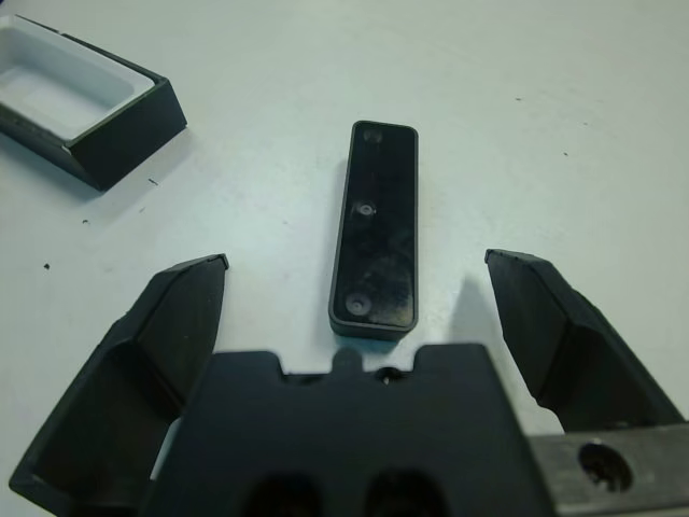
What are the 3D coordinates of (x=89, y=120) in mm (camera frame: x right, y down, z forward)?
(-115, -68, 136)

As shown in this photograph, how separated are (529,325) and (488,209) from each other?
0.211 feet

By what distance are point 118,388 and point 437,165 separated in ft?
0.46

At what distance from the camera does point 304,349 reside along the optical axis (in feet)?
0.34

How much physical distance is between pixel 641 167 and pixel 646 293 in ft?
0.24

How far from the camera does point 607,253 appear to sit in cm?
13.0

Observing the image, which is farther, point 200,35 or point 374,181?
point 200,35

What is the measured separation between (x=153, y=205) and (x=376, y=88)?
0.12 meters

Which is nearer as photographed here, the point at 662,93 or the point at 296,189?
the point at 296,189

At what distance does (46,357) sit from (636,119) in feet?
0.93

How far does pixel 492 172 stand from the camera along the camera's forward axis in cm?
14.5

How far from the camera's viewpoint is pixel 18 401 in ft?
0.30

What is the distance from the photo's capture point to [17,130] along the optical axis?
12.0cm

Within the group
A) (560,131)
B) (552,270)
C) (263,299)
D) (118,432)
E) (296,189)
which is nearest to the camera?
(118,432)

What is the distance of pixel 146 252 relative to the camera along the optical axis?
0.376 feet

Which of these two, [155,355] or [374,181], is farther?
[374,181]

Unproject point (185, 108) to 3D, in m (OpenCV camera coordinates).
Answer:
(-0.080, -0.079, 0.150)

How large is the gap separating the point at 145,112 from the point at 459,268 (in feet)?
0.45

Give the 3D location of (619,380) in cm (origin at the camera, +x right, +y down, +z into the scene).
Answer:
(5.3, 2.1, 6.3)

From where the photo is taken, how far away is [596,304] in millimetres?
119

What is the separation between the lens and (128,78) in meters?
0.12

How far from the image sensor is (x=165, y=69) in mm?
162

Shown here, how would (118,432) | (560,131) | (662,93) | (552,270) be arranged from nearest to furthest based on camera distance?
(118,432) → (552,270) → (560,131) → (662,93)
